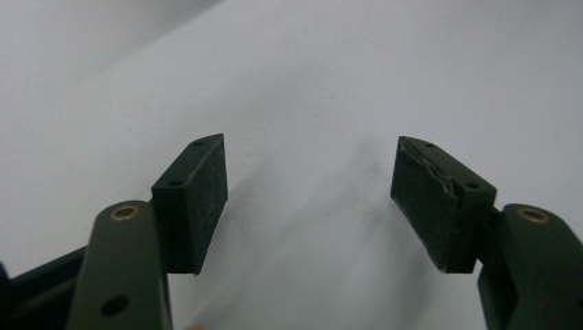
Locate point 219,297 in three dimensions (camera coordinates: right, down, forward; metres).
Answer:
(-0.024, 0.044, 0.099)

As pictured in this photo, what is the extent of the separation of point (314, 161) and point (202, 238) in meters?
0.06

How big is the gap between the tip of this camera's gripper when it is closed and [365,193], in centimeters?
3.0

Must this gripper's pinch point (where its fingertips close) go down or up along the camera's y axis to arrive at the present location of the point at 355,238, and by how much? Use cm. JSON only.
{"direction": "down", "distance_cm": 3.1}

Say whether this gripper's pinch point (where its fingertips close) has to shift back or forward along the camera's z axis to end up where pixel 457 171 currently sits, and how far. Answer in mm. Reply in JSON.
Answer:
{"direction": "back", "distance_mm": 32}

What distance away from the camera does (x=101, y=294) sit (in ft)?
0.16

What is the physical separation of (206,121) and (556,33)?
0.605 ft

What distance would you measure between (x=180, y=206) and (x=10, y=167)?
0.342 ft

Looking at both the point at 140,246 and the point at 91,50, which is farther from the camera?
the point at 91,50

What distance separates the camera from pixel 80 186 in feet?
0.39

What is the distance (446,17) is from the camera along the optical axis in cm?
16.2

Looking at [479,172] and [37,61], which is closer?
[479,172]

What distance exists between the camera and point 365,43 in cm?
15.3

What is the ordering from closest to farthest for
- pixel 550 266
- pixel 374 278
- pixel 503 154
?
1. pixel 550 266
2. pixel 374 278
3. pixel 503 154

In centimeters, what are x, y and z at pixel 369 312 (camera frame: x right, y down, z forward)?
(2.5, 4.8, 9.7)

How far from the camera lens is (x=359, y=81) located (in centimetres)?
14.1

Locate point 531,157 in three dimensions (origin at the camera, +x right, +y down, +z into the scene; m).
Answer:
(0.100, -0.003, 0.123)

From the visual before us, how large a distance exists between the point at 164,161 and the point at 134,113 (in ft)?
0.10

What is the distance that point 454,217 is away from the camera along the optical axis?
7.1 centimetres

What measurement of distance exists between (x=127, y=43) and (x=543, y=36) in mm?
217

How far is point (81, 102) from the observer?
5.39 inches

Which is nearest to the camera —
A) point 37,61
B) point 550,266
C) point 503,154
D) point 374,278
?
point 550,266

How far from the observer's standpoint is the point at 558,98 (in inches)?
5.37

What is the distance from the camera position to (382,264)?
104mm

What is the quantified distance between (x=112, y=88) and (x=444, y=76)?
0.16m

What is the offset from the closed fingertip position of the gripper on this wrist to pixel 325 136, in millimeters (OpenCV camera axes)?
(10, -7, 20)

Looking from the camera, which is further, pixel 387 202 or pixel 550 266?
pixel 387 202
